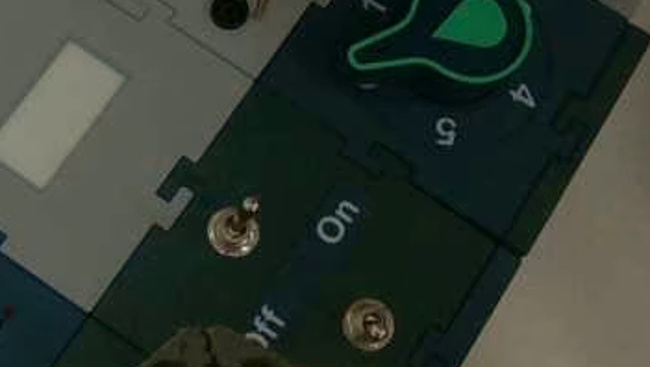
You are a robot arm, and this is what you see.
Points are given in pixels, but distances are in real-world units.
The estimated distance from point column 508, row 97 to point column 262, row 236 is 4.0in.
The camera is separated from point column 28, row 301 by 9.7in.
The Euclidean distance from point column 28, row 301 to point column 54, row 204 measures 1.3in.
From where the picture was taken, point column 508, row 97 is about 12.0in away.
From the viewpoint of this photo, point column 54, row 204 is 10.1in away.
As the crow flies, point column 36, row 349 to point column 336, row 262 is 4.1in.
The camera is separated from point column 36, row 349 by 9.6in.
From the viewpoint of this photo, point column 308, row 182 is 11.0in away.
